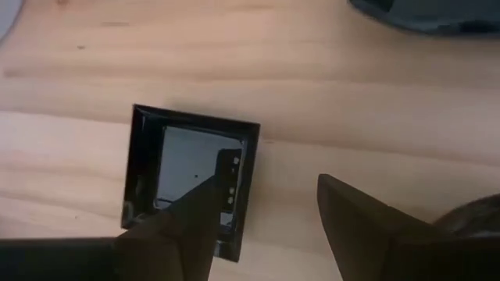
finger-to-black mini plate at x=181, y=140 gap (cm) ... 5.4
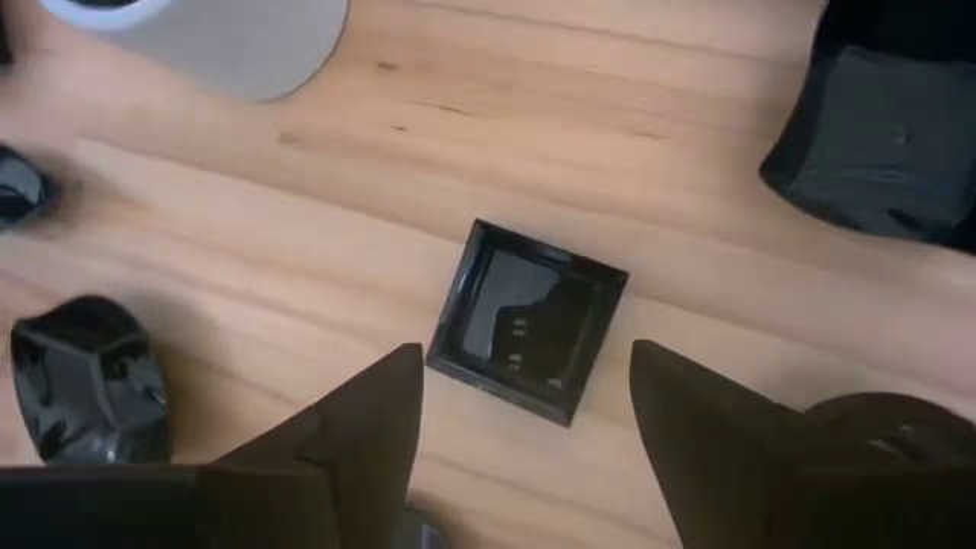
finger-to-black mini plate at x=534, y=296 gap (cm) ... 9.2
